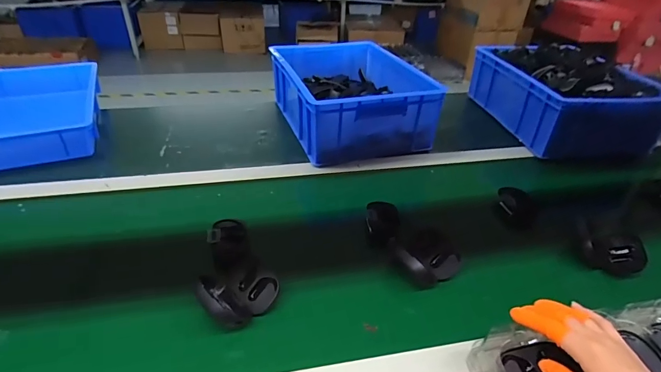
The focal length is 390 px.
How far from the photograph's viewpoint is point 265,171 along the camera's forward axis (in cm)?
77.5

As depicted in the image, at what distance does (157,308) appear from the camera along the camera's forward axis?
0.555 m

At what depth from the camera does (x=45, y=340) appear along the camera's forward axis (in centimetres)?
48.0

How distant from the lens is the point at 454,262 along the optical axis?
0.568 m

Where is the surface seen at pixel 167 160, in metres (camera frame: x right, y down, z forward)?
(-0.335, -0.052, 0.792)

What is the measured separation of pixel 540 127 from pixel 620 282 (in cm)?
39.2

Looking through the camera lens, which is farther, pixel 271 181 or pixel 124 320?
pixel 271 181

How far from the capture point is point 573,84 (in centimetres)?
83.0

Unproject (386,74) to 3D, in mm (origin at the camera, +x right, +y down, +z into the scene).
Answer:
(143, -284, 979)

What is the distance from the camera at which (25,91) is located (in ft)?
3.221

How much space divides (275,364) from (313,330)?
2.93 inches

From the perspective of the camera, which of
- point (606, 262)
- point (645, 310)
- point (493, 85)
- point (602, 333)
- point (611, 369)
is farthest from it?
point (493, 85)

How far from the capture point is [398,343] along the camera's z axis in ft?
1.899

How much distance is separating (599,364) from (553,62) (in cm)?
77.4

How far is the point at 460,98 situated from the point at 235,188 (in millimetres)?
771

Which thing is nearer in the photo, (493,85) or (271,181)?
(271,181)

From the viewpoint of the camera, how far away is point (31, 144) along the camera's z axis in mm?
729

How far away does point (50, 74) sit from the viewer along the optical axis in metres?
1.010

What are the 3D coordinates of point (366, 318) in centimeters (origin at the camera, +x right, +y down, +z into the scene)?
(5.6, 20.4, 59.6)

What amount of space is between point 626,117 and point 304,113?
0.666 m

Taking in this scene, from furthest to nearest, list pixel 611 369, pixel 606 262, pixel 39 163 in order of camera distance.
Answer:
pixel 39 163
pixel 606 262
pixel 611 369

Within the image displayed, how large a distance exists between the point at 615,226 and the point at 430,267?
63.9cm

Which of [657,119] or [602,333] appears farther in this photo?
[657,119]
